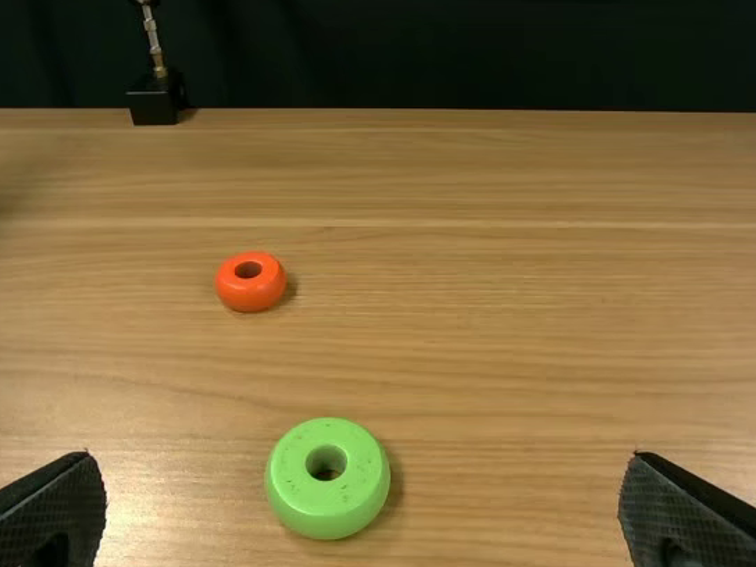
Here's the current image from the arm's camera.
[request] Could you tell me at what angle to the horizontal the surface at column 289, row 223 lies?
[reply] 0°.
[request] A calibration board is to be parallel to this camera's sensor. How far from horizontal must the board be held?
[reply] 51°.
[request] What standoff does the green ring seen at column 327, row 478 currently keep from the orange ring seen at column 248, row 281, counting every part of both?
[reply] 0.100 metres.
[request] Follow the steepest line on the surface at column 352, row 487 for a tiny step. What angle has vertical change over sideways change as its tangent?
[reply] 0°.
